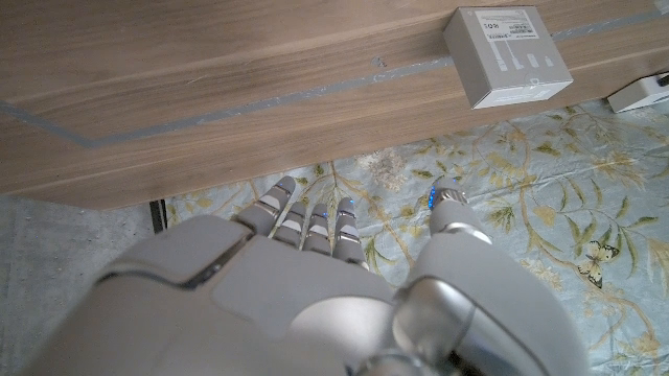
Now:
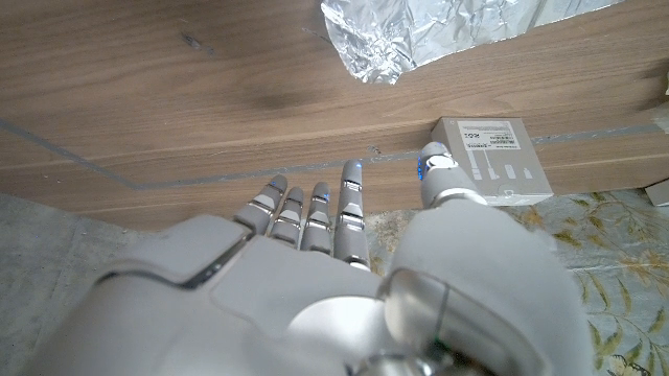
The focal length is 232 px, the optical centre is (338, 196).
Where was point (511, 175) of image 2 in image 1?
[534, 64]
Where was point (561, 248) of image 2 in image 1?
[543, 159]
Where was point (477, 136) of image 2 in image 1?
[496, 26]
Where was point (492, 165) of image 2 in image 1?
[515, 55]
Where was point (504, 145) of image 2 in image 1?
[523, 35]
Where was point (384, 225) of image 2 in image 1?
[377, 164]
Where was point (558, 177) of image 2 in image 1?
hidden
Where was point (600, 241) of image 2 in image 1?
[575, 148]
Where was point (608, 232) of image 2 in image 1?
[581, 139]
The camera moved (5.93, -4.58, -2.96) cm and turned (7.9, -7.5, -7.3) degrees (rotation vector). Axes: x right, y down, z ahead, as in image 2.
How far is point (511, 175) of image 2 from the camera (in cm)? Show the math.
Match in image 1: (534, 64)
Lens distortion: small, but non-square pixels can throw off triangulation
Depth by eye: about 26.2 cm
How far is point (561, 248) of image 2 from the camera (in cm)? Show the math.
Match in image 1: (543, 159)
Lens distortion: small
With the camera's turn undone = (543, 159) rotated by (-7.9, 7.5, 7.3) degrees = (605, 220)
Parallax in x = 605 - 561 = 44 px
Pixels from centre = 605 - 338 = 267 px
Depth = (focal length * move right - pixels from centre * move ahead) / parallax = (232 * 5.93 - 267 * (-2.96)) / 44 = (1375.76 - (-790.32)) / 44 = 2166.08 / 44 = 49.2 cm
